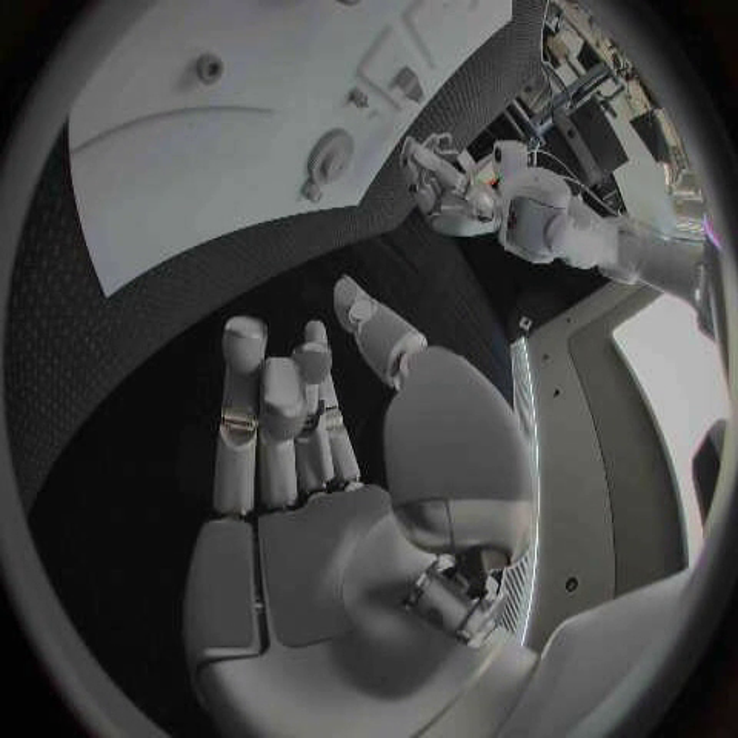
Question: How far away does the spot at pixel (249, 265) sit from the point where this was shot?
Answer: 26.5 cm

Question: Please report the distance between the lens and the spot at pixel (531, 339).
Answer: 240.8 cm

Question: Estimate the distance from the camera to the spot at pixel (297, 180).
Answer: 20.0 cm

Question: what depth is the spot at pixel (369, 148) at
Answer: 23.7 cm

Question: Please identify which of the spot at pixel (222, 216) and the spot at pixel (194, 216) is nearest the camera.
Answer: the spot at pixel (194, 216)

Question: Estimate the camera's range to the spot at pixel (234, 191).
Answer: 14.7 cm

